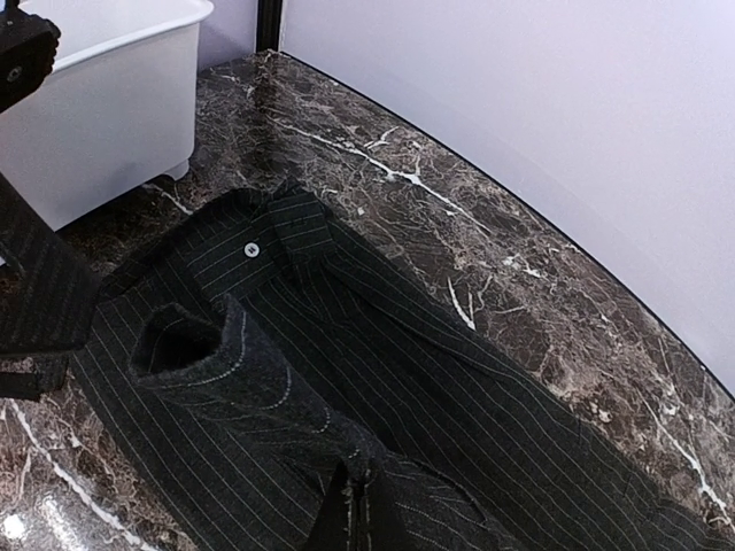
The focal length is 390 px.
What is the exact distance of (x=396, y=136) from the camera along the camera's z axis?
1.509ft

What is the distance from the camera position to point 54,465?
0.626 feet

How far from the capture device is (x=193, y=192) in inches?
13.83

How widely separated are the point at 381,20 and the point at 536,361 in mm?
454

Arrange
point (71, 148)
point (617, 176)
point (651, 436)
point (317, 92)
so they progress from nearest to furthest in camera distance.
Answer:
point (71, 148) → point (651, 436) → point (617, 176) → point (317, 92)

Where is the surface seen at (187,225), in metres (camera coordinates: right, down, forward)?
(-0.134, -0.040, 0.289)

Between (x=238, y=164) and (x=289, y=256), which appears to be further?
(x=238, y=164)

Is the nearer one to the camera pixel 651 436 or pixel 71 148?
pixel 71 148

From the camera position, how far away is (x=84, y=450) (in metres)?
0.203

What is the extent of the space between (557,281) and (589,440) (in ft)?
0.561

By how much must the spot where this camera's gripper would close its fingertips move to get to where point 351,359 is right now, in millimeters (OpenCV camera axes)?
(-4, 7, 179)

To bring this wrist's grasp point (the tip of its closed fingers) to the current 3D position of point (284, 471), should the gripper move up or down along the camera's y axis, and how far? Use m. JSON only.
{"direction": "down", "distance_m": 0.069}

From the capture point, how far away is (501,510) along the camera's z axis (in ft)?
0.726

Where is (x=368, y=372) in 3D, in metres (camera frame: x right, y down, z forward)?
(0.007, 0.067, 0.268)

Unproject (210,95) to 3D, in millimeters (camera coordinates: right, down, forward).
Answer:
(-192, -236, 453)

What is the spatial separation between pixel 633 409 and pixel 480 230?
0.789 ft

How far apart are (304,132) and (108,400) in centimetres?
34.6

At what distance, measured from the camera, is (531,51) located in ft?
1.156

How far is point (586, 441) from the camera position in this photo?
0.253 m

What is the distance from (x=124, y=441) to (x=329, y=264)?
200 millimetres

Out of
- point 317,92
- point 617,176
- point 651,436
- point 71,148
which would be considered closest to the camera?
point 71,148

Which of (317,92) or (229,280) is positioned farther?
(317,92)

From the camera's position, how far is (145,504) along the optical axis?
0.196 metres

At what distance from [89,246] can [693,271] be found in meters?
0.630

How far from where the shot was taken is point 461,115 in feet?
1.507

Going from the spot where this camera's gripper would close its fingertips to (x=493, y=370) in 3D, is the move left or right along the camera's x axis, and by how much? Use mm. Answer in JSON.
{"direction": "right", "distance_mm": 102}

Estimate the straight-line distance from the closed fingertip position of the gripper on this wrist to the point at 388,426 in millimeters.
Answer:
157
